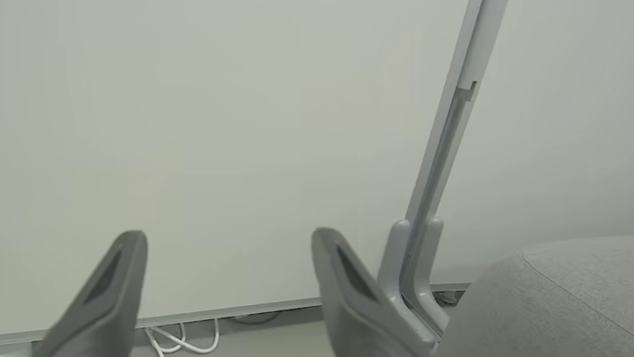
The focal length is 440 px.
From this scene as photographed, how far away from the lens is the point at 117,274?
3.37 inches

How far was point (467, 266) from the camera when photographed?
1014 millimetres

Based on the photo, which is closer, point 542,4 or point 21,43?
point 21,43

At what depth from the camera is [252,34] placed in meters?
0.605

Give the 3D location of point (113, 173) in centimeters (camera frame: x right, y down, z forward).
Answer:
(-28.5, -0.8, 58.3)

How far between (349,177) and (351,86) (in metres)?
0.154

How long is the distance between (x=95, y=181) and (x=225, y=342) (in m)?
0.399

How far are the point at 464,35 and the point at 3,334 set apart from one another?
2.869 feet

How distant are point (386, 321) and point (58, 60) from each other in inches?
22.30

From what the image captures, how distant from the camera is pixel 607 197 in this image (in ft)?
3.589

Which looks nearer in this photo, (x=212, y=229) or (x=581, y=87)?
(x=212, y=229)

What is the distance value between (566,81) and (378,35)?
41.7 cm

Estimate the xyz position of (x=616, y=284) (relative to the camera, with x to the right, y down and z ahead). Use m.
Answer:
(0.325, 0.117, 0.521)

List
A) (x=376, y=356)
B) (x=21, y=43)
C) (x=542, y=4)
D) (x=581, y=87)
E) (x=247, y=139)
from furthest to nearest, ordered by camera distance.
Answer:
(x=581, y=87), (x=542, y=4), (x=247, y=139), (x=21, y=43), (x=376, y=356)

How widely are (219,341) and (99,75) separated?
520 mm

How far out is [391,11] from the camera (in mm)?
689

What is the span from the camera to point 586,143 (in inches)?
38.85

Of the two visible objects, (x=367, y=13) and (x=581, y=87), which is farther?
(x=581, y=87)

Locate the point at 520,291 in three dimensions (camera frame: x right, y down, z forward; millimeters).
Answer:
(244, 138, 563)

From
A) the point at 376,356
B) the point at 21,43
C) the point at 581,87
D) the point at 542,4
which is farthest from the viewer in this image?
the point at 581,87

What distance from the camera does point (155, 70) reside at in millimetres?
561

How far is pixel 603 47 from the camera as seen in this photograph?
2.936ft

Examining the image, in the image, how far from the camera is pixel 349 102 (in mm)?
715
